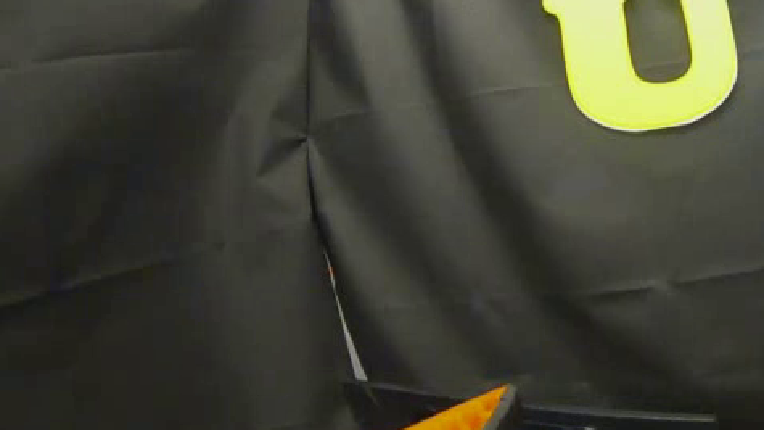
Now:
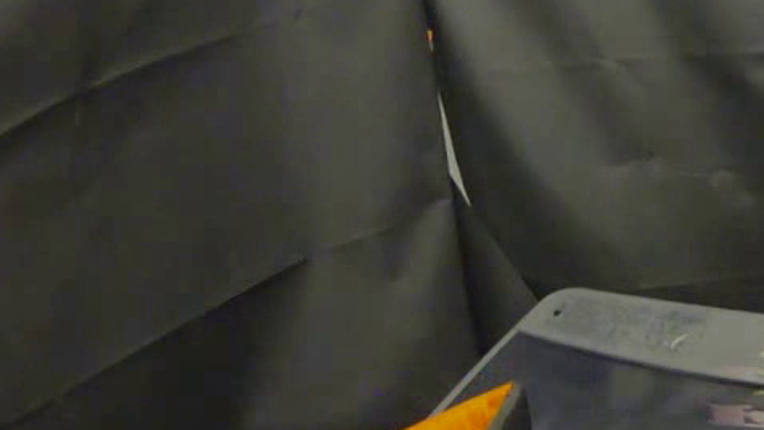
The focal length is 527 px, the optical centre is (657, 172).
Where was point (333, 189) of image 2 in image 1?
[265, 394]
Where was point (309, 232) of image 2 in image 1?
[249, 425]
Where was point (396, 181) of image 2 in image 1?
[313, 387]
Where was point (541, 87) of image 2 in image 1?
[422, 319]
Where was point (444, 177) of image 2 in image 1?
[351, 385]
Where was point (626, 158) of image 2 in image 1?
[497, 375]
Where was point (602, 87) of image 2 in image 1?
[471, 319]
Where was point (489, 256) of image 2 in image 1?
out of view
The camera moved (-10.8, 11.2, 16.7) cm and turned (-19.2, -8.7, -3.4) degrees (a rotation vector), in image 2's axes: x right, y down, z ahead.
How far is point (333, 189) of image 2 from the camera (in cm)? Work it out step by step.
Same point in image 1: (265, 394)
Lens distortion: too large to triangulate
Depth by eye ≈ 59.6 cm
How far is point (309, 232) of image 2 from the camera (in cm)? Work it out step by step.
Same point in image 1: (249, 425)
Lens distortion: too large to triangulate
Depth by eye ≈ 57.5 cm
